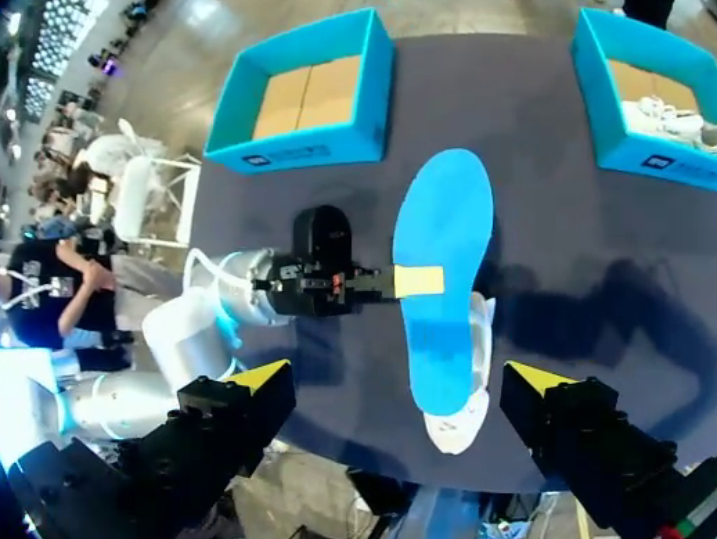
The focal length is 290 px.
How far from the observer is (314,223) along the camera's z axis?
28.1cm

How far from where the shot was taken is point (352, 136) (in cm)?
43.3

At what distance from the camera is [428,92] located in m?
0.494

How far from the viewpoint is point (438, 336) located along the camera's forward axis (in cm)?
24.2

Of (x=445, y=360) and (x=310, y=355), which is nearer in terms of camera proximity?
(x=445, y=360)

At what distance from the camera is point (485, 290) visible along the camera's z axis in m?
0.448

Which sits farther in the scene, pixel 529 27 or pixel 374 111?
pixel 529 27

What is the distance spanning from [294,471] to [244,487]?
747 millimetres

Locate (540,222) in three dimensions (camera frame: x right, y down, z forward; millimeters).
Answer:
(300, -78, 411)

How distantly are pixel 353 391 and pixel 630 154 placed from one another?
2.151 feet

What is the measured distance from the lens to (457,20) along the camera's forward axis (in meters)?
1.204

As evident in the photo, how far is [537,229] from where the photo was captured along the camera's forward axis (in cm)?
41.4

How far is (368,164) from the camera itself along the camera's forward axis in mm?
538

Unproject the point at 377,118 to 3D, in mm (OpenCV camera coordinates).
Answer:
(27, -271, 474)

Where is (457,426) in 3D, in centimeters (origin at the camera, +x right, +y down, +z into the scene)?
(13.6, 22.9, 36.2)

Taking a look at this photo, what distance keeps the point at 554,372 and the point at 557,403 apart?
44.4 centimetres

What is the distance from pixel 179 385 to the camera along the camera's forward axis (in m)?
0.282

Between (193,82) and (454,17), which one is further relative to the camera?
(193,82)

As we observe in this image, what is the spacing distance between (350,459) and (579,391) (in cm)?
60.8

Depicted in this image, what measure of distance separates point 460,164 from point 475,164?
0.048 feet

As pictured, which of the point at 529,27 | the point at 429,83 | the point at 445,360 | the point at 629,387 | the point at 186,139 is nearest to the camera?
the point at 445,360

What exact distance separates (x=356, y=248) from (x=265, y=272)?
0.813 feet

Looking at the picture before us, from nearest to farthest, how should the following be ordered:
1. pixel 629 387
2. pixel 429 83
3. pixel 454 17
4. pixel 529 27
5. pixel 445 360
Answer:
pixel 445 360, pixel 629 387, pixel 429 83, pixel 529 27, pixel 454 17
